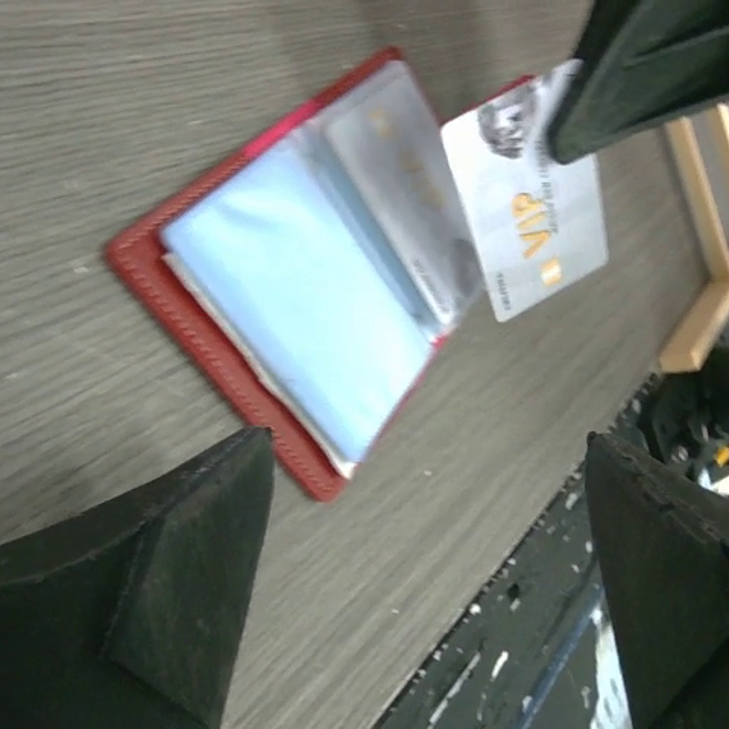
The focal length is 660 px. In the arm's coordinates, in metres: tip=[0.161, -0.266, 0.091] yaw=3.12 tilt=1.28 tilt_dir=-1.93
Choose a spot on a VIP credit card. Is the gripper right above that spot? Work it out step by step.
VIP credit card: pixel (532, 205)
Spot straight below the gripper: (240, 471)
Gap right in the image ≈ 0.071 m
Gap up in the image ≈ 0.097 m
Image right, in the arm's axes = (cos(yaw), sin(yaw)) = (cos(3.12), sin(3.12)) = (-1.000, 0.022)
Image up, in the arm's axes = (-sin(yaw), cos(yaw)) = (-0.022, -1.000)
Move = gap right · image right + gap up · image up = 0.071 · (-1.000, 0.022) + 0.097 · (-0.022, -1.000) = (-0.073, -0.095) m
Goal = tip + move = (0.161, -0.266) + (-0.073, -0.095) = (0.088, -0.361) m
Distance to move = √((-0.073)² + (-0.095)²) = 0.120 m
Lined up (within 0.02 m)? 0.120 ≥ 0.02, so no
